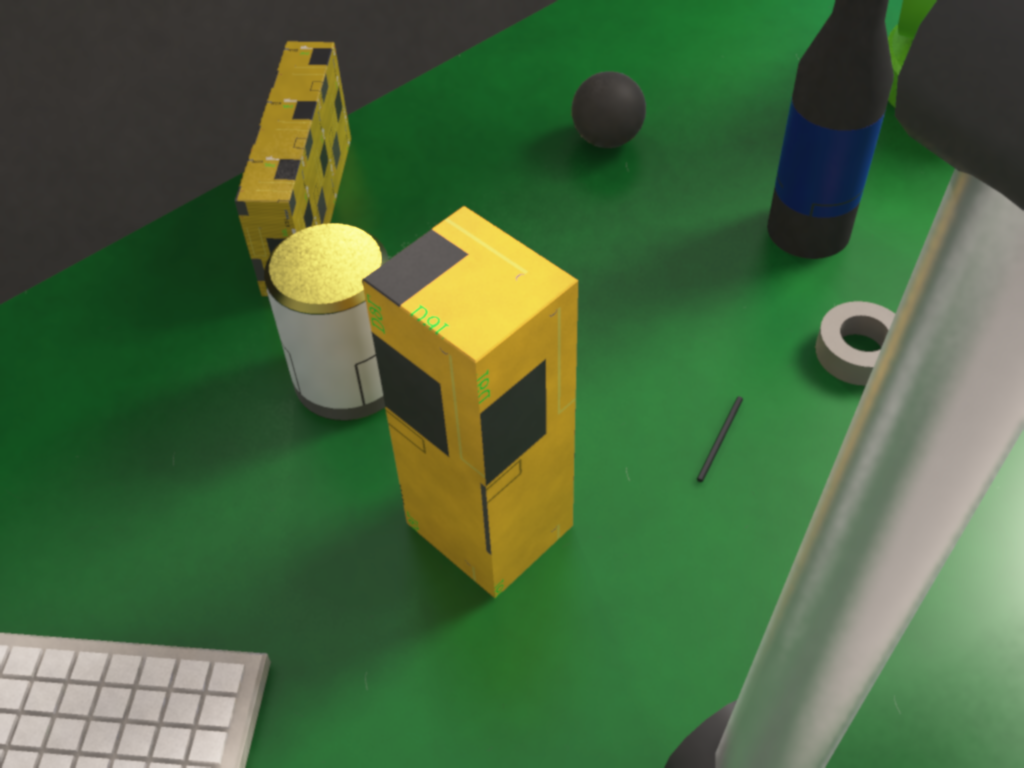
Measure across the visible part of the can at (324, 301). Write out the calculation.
Real span ≈ 12.3 cm
Edge pixels: (322, 416), (327, 224)
Span in pixels = √((327 - 322)² + (416 - 224)²) = 192 px
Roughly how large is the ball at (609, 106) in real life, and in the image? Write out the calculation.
Real span ≈ 5.6 cm
Edge pixels: (609, 71), (609, 147)
Span in pixels = 147 - 71 = 76 px
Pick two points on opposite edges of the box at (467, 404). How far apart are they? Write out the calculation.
Real span ≈ 10.2 cm
Edge pixels: (388, 419), (575, 384)
Span in pixels = √((575 - 388)² + (419 - 384)²) = 190 px
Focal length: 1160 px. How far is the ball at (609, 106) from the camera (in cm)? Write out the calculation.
Depth = focal length · real span / span in pixels = 1160 · 5.6 / 76 = 85.5 cm
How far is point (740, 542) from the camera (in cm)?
68.6
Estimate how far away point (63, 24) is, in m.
0.969
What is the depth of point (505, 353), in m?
0.518
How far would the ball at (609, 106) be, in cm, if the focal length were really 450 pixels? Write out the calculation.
Depth = focal length · real span / span in pixels = 450 · 5.6 / 76 = 33.2 cm
